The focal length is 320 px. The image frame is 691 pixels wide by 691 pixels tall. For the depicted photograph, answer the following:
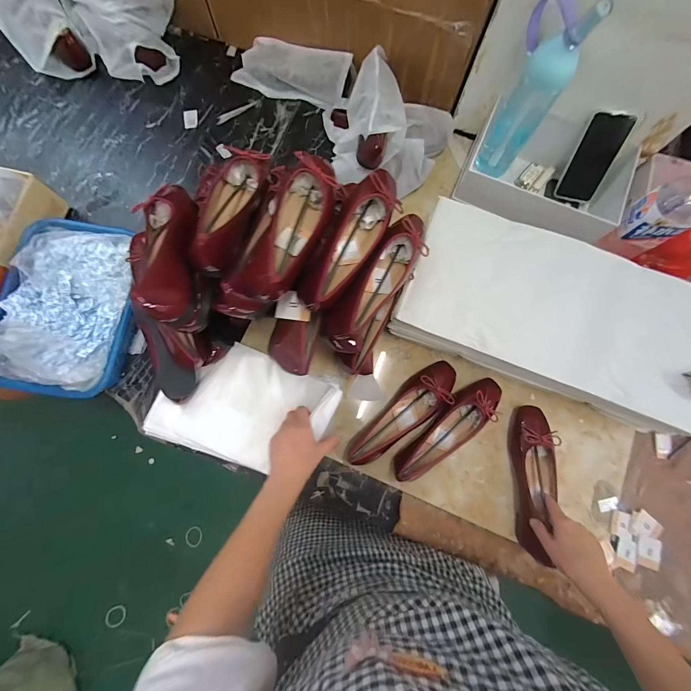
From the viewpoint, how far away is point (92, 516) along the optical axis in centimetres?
132.1

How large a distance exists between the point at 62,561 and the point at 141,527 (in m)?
0.363

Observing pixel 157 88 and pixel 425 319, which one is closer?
pixel 425 319

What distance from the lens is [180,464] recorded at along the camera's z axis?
1.320m

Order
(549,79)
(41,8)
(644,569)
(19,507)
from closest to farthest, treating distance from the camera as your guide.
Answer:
(549,79)
(644,569)
(41,8)
(19,507)

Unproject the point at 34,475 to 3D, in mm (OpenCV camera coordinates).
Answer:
(-1335, 560, 1381)

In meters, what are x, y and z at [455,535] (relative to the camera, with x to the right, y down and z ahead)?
(0.204, 0.352, 0.595)

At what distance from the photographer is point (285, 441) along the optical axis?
504 mm

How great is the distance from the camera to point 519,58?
22.86 inches

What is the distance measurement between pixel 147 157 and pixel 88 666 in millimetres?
1714

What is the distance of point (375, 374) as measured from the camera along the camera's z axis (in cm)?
65.5

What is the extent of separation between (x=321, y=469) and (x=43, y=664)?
1271mm

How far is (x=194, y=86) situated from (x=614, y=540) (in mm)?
1353

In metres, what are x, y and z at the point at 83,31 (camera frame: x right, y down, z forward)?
(-0.618, -0.739, 0.758)

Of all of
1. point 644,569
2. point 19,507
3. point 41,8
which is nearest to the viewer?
point 644,569

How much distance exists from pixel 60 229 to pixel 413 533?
34.59 inches

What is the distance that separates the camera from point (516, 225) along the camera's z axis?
23.26 inches

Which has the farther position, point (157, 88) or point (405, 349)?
point (157, 88)

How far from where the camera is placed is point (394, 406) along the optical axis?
61.7cm

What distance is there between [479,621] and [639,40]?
0.807 meters

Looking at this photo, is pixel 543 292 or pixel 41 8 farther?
pixel 41 8

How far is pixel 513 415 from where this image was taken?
627 millimetres

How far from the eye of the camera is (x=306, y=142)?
0.758 m
